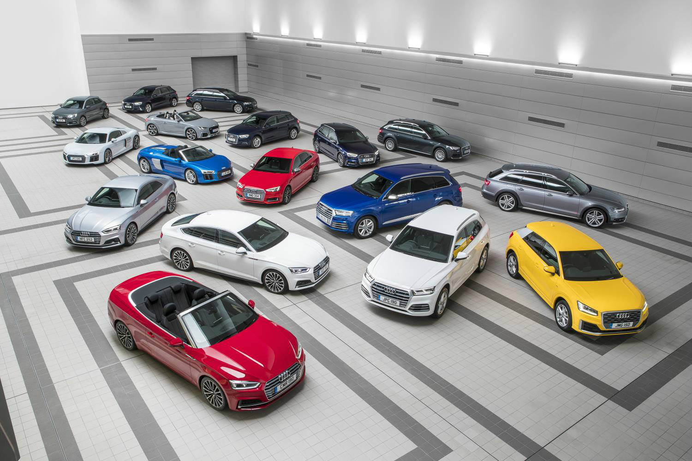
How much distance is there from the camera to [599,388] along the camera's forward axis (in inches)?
337

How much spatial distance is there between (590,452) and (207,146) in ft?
63.1

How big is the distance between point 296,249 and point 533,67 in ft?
41.9

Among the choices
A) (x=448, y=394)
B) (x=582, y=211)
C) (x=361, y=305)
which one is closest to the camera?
(x=448, y=394)

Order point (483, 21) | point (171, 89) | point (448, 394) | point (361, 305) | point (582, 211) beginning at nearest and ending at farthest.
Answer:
point (448, 394)
point (361, 305)
point (582, 211)
point (483, 21)
point (171, 89)

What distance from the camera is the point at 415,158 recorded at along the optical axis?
2105cm

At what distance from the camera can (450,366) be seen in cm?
898

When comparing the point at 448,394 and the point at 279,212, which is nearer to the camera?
the point at 448,394

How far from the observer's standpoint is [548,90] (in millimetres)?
18281

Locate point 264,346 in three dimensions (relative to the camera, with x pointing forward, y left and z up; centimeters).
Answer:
(803, 132, -189)

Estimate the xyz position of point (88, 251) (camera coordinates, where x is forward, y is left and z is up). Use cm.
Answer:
(1287, 671, -55)

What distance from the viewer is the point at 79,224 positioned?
41.2ft

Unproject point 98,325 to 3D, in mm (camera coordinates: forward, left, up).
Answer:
(9867, 4957, -1895)

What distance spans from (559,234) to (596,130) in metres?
8.21

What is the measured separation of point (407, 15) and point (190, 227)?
15.9 meters

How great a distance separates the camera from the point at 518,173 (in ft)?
51.1

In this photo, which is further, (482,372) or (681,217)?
(681,217)

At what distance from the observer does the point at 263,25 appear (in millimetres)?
32031

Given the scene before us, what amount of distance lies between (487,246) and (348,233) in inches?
147

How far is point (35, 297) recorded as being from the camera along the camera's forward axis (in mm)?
10766

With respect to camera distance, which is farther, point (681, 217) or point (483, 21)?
point (483, 21)

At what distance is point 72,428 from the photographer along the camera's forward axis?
7.46m

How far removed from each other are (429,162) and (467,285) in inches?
389
